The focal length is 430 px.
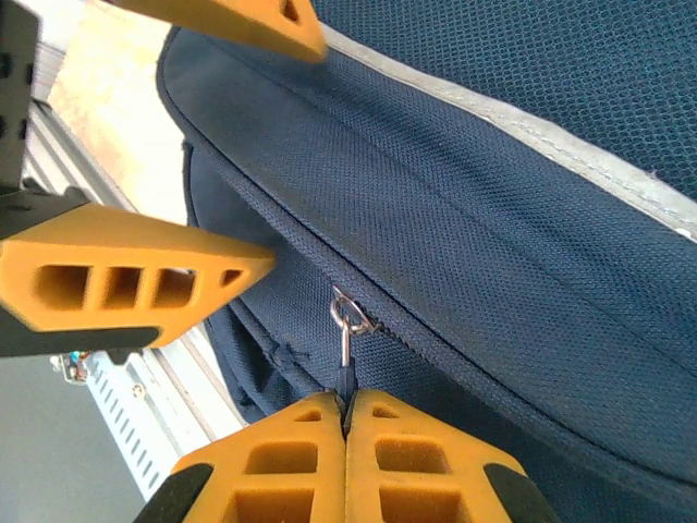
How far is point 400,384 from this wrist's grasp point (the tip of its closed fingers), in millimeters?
13

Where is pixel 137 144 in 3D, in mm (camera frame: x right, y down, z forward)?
(-199, -108, 395)

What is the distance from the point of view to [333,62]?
11.8cm

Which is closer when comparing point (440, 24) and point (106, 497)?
point (440, 24)

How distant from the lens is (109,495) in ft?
1.141

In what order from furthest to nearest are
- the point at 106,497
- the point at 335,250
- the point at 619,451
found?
the point at 106,497
the point at 335,250
the point at 619,451

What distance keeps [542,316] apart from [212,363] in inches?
10.49

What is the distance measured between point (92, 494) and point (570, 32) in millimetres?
455

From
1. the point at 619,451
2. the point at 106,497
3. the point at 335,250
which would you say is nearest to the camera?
the point at 619,451

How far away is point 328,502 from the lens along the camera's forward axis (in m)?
0.055

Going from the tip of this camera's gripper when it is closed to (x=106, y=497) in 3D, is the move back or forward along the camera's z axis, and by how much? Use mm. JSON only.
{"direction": "forward", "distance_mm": 256}

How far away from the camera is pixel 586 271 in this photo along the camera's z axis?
8.0cm

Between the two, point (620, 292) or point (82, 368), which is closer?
point (620, 292)

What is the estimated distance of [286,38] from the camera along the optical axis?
0.299ft

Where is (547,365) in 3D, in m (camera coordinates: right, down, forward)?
(0.035, 0.019, 0.076)

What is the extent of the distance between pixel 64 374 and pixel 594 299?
437 mm

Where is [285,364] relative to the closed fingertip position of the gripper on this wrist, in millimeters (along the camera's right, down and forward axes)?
(-18, -8, 19)

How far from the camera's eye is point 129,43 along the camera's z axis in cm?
42.7

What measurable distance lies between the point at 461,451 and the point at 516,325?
0.026 m

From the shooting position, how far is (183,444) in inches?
12.14

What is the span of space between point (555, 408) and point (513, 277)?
25mm

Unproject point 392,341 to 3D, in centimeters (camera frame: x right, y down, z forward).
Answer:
(1.0, 1.8, 9.7)

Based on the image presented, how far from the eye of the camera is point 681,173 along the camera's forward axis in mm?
78

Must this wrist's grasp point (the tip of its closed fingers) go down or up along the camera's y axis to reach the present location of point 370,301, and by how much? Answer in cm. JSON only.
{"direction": "up", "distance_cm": 2.8}

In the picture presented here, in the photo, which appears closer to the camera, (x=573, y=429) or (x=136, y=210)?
(x=573, y=429)

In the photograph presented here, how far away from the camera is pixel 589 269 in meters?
0.080
